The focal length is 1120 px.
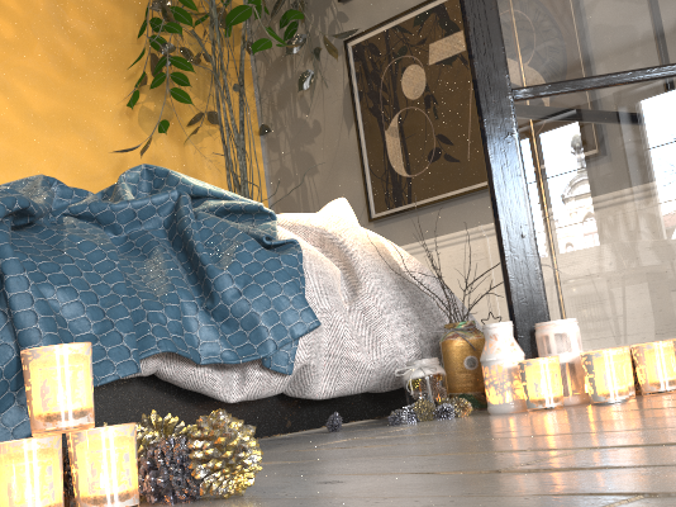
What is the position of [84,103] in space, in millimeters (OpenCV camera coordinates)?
(-1094, -647, 4804)

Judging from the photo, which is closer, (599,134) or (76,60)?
(599,134)

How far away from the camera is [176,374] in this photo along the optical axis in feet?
7.52

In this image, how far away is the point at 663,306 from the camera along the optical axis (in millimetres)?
2339

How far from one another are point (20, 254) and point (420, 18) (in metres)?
2.67

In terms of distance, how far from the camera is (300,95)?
203 inches

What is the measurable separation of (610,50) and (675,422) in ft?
3.77

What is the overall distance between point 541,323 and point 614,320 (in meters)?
0.21

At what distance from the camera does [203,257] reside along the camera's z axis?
240 centimetres

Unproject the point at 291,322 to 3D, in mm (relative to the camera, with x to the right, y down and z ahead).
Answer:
(-97, 144, 2389)

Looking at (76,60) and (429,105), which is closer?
(429,105)

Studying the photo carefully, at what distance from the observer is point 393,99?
4.64 meters

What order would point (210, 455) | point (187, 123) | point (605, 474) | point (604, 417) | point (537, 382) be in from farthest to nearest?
point (187, 123), point (537, 382), point (604, 417), point (210, 455), point (605, 474)

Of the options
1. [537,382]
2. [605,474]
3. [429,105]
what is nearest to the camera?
[605,474]

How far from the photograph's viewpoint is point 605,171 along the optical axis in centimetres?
238

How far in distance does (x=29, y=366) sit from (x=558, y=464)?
0.60 metres

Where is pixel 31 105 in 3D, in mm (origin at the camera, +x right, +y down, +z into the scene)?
(-1279, -615, 4647)

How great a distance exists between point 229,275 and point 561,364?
71 cm

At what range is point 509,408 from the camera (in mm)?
2225

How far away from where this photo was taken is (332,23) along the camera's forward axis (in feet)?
16.3

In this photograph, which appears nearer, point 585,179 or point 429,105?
point 585,179

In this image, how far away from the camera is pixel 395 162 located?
4.64 metres

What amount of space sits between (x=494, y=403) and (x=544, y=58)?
29.6 inches
